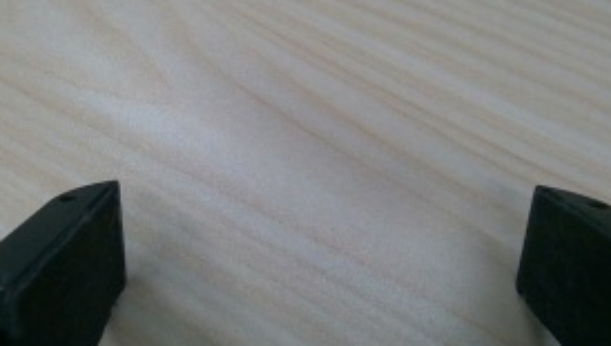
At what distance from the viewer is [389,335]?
99mm

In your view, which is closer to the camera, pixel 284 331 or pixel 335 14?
pixel 284 331

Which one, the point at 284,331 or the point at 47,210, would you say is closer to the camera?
the point at 47,210

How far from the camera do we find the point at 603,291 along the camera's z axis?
73 mm

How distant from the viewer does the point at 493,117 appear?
0.412 feet

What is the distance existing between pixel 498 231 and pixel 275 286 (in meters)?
0.051

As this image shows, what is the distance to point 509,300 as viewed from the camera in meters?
0.104

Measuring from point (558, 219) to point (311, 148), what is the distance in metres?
0.056

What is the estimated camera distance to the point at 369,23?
13.8 cm

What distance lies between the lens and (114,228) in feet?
0.266

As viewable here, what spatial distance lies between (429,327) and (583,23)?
0.100m

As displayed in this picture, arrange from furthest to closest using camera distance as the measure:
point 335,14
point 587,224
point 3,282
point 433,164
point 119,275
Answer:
point 335,14, point 433,164, point 119,275, point 587,224, point 3,282

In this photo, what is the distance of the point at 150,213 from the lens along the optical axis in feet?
0.354

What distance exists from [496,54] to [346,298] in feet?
0.261

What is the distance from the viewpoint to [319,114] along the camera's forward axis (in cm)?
12.3

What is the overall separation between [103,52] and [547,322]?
0.397 ft

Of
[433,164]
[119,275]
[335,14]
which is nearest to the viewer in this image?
[119,275]

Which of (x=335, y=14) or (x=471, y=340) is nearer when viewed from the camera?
(x=471, y=340)

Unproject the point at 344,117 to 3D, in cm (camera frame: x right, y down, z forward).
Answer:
(1.0, -1.4, 12.3)

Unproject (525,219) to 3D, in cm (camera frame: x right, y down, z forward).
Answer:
(5.0, 1.1, 11.3)

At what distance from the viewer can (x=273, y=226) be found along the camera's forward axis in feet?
0.356

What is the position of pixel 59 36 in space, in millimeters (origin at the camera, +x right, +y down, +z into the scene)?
(-69, -38, 130)

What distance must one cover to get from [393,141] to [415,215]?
20mm
